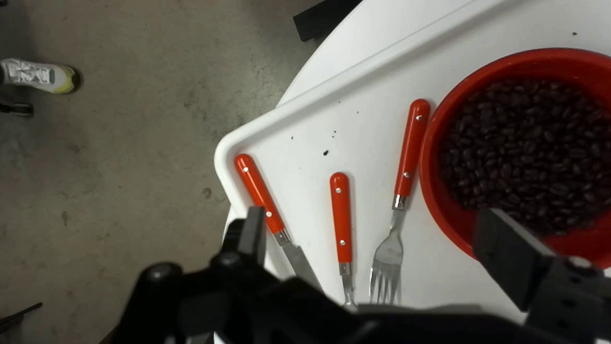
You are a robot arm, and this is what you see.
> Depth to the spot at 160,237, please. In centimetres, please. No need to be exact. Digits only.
134
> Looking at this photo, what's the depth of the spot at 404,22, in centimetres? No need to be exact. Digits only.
34
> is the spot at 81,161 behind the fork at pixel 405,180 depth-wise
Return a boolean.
True
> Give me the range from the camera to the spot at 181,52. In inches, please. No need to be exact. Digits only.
48
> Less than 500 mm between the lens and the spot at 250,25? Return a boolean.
False
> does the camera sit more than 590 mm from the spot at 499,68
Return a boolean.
False
